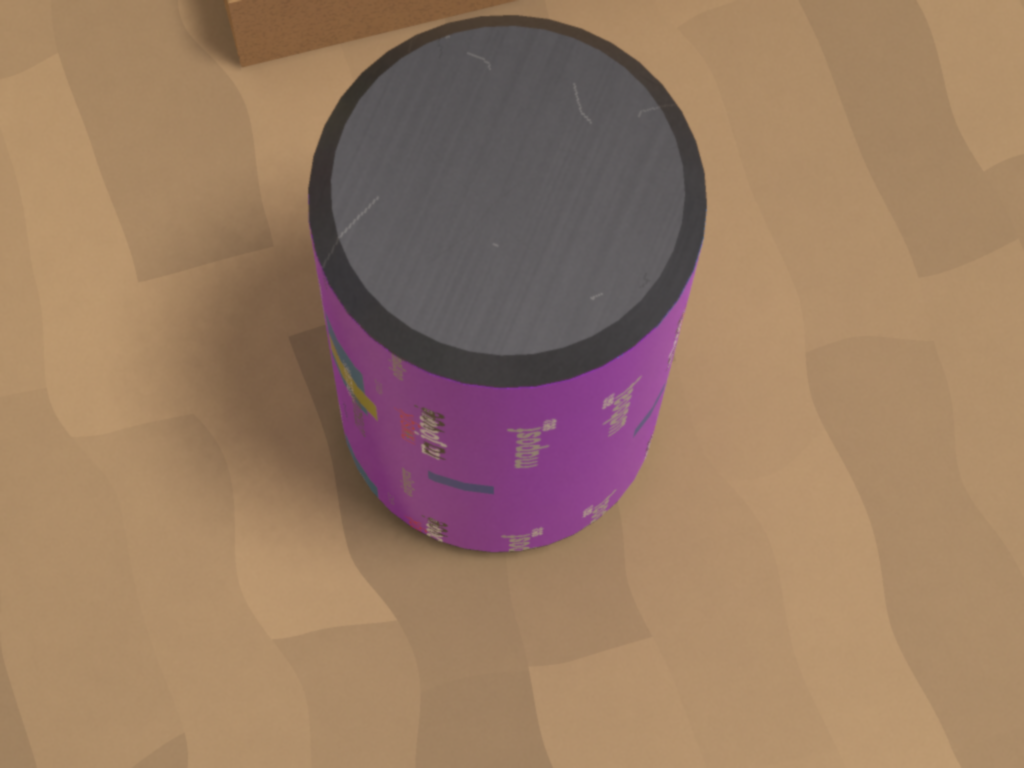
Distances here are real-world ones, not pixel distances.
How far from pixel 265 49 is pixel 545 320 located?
0.537 feet

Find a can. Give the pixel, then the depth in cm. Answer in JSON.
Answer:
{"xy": [504, 274], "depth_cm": 40.1}

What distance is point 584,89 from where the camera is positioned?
1.349 feet

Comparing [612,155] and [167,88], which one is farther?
[167,88]

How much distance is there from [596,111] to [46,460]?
0.166 m

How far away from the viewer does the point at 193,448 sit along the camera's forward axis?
518 millimetres

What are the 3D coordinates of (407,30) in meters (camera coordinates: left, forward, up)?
(0.023, 0.548, 0.078)

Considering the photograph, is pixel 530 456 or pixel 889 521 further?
pixel 889 521

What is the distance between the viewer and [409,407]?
425 millimetres

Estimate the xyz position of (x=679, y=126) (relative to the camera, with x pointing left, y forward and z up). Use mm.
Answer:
(-28, 412, 43)

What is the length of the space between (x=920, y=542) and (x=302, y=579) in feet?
0.421

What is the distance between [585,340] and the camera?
0.398 m

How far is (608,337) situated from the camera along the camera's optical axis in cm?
39.9

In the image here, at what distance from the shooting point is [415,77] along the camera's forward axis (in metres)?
0.411

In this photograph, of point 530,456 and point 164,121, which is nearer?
point 530,456

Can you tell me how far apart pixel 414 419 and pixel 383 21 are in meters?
0.140

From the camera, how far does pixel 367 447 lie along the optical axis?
47.8cm

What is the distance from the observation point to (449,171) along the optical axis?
406 mm
